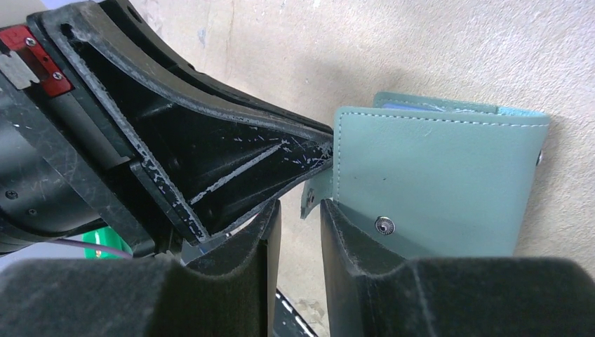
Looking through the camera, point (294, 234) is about 0.242 m away.
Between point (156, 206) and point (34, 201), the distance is 0.042 m.
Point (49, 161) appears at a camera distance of 0.097 m.
